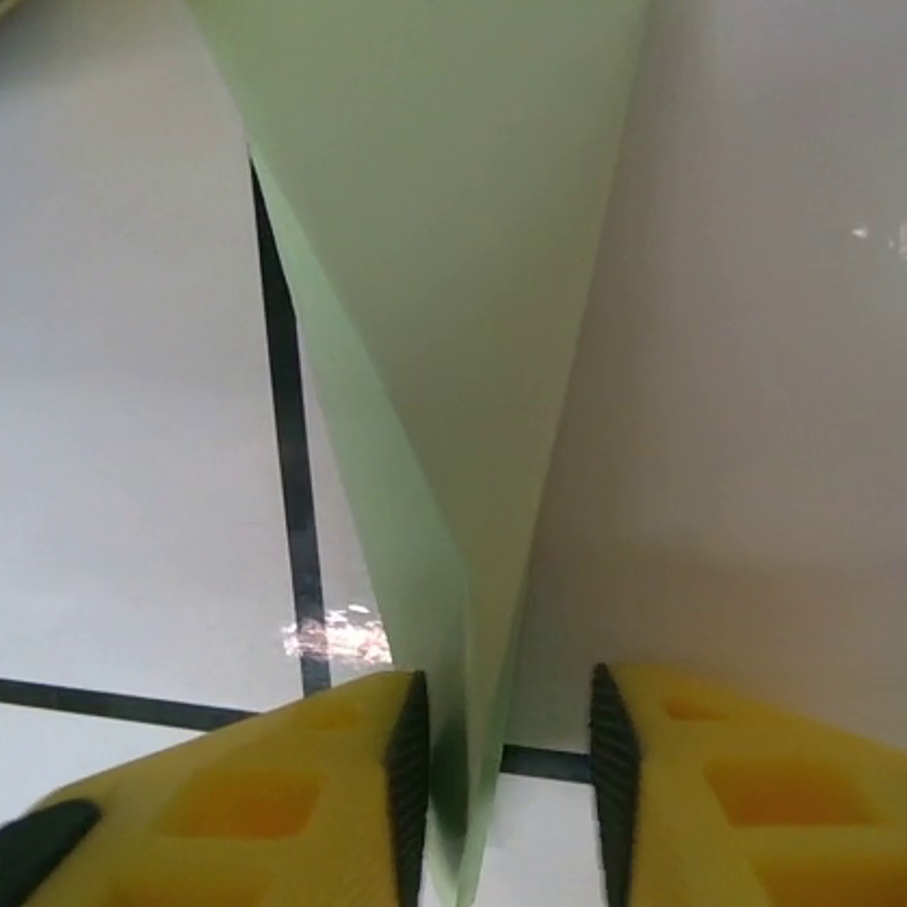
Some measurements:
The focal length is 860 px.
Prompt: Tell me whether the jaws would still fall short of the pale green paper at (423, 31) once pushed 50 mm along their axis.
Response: No.

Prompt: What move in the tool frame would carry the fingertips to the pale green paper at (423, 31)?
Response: Left: 9 mm / up: 67 mm / forward: 19 mm.

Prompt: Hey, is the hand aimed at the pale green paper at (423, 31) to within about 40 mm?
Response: No.

